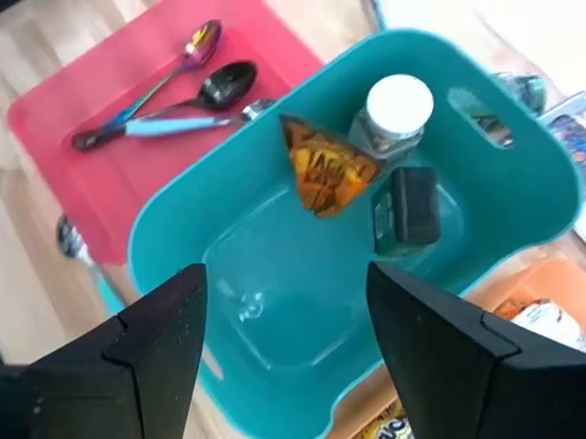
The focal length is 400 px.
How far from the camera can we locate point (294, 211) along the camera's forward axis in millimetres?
379

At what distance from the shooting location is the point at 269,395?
299 millimetres

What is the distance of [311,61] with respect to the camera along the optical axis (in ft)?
1.370

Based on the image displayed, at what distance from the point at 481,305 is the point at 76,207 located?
38.2cm

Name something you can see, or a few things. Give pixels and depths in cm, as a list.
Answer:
- white-lidded jar (397, 111): 28.8 cm
- orange packet (324, 168): 31.9 cm

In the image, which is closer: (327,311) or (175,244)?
(175,244)

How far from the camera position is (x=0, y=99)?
16.31 inches

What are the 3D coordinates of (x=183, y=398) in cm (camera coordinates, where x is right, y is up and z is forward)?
(-2.3, -3.8, 8.2)

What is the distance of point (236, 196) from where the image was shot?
33.9 centimetres

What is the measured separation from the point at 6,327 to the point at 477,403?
0.428 m

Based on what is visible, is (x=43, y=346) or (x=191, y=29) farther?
(x=191, y=29)

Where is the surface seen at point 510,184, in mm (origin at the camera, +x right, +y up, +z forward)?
(164, 26, 313)

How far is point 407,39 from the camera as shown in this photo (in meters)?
0.293

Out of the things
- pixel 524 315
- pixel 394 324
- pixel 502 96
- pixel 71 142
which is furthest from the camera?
pixel 71 142

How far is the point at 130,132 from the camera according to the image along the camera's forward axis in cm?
38.6

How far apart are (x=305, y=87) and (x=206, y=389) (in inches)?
8.33

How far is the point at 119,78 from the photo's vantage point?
0.401 m

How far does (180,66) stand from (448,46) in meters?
0.269
